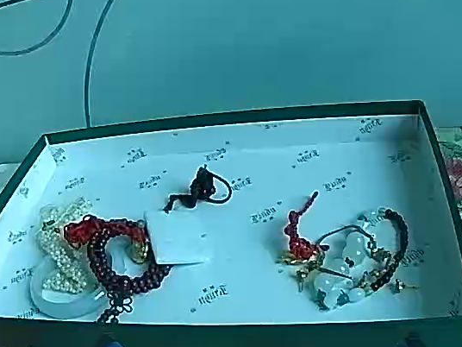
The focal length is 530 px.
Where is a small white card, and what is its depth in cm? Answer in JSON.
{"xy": [176, 236], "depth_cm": 36.3}
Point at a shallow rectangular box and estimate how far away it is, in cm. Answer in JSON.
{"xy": [368, 154], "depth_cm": 41.3}
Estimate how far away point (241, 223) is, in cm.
37.3
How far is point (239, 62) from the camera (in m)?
0.46
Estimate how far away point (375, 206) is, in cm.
36.6
